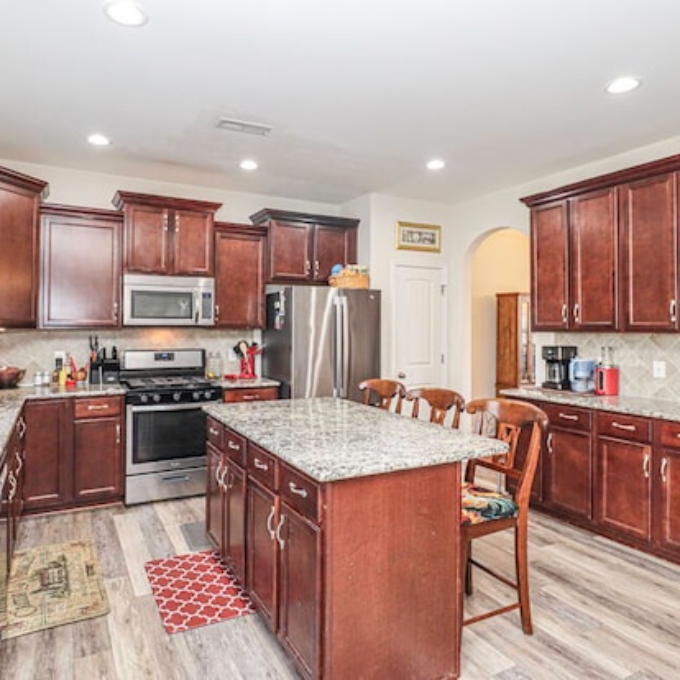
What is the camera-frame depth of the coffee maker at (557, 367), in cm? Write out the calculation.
Opposite edges: (559, 345), (559, 389)
Actual size across the view ≈ 36.0 cm
Size in the image = 389 - 345 = 44 px
Focal length ≈ 520 px
Depth = focal length * actual size / size in the image = 520 * 36.0 / 44 = 425.5 cm
